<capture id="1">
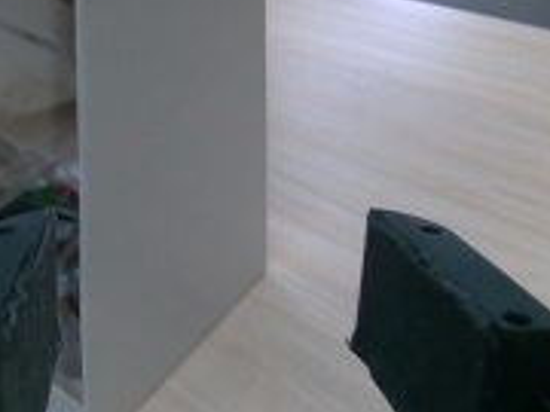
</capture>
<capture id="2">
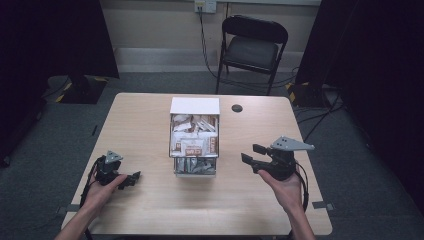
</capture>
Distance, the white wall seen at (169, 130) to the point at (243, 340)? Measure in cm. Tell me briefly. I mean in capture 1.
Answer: Close to 12.4 centimetres.
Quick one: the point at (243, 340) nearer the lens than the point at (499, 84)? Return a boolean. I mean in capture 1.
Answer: True
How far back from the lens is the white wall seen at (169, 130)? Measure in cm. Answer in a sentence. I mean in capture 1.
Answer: Its depth is about 21.8 centimetres.
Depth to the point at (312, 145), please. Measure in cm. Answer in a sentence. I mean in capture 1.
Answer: The point at (312, 145) sits about 41.2 centimetres away.
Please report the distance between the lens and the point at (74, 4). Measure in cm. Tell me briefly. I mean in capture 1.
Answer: Looks like 16.4 centimetres.
